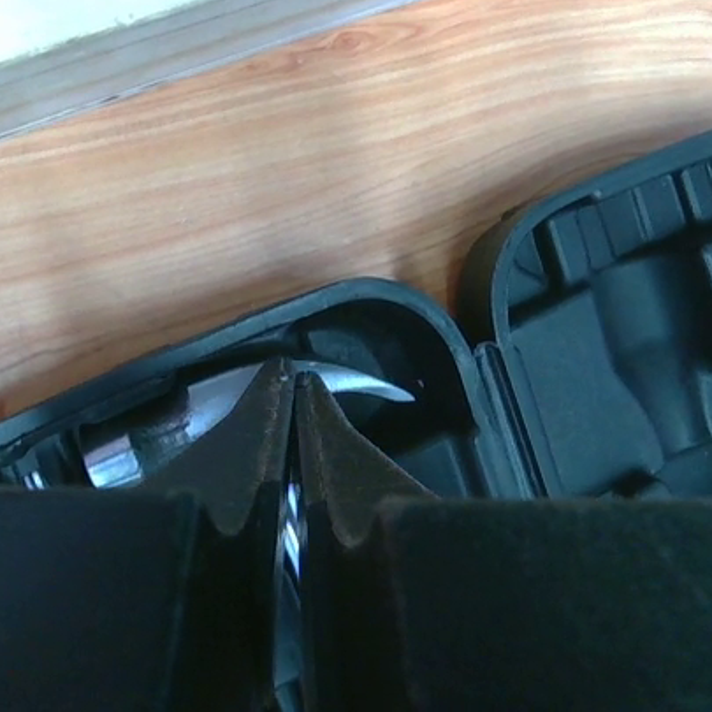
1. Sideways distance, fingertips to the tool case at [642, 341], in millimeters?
102 mm right
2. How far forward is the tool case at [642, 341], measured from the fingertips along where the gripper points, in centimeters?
3.8 cm
